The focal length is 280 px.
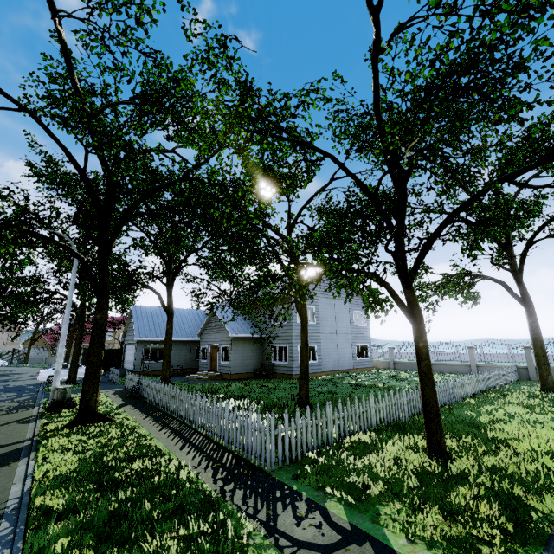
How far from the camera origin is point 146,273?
2305cm

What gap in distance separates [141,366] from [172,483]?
72.6ft

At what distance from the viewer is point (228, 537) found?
12.4 feet

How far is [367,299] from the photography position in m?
5.46

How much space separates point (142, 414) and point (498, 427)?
41.3ft

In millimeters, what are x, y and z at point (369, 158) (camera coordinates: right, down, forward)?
(4696, -6019, 14109)

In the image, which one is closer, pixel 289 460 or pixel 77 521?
pixel 77 521

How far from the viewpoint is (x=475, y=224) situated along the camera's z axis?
7098 millimetres

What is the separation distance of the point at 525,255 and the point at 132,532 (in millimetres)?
19886

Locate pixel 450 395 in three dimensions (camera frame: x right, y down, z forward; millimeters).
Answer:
(7661, 5215, 12227)

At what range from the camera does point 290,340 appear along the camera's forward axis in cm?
2077

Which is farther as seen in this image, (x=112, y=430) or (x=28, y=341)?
(x=28, y=341)

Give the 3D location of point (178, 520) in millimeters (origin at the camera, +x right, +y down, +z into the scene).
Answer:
(-1589, 3941, 4480)

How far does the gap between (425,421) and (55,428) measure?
11787 millimetres

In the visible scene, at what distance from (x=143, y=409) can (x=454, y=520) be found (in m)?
11.7

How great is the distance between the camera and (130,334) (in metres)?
27.6

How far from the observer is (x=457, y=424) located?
29.0 ft

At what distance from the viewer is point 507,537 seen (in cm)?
391

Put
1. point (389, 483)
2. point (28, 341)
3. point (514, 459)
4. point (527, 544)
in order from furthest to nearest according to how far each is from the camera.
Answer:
point (28, 341)
point (514, 459)
point (389, 483)
point (527, 544)

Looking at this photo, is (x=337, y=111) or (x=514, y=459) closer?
(x=514, y=459)

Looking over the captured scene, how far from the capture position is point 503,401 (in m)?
12.0

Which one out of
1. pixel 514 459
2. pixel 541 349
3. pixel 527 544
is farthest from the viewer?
pixel 541 349

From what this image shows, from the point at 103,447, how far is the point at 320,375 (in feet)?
54.0
